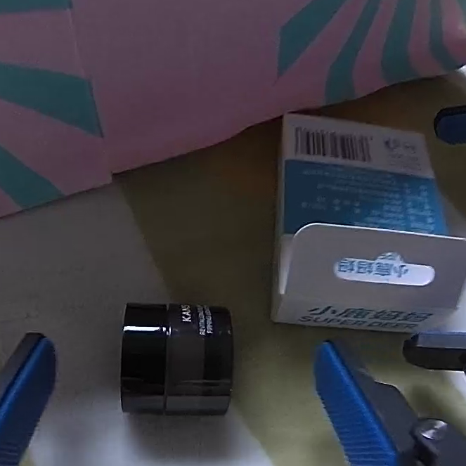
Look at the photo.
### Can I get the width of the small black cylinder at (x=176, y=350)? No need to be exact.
3 centimetres.

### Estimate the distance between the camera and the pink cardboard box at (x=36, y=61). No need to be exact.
13 centimetres.

